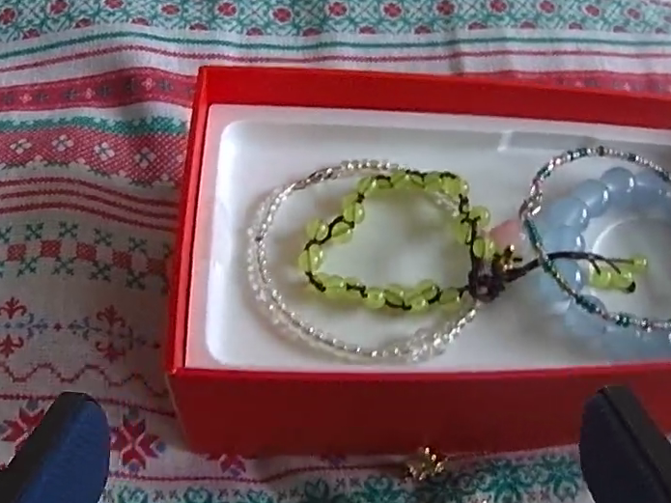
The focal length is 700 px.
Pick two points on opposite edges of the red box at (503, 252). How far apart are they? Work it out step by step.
Actual size ≈ 10.8 cm
Edge pixels: (503, 78), (503, 451)
Size in pixels = 451 − 78 = 373 px
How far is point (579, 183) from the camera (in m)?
0.203
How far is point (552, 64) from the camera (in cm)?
27.6
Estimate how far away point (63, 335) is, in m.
0.185
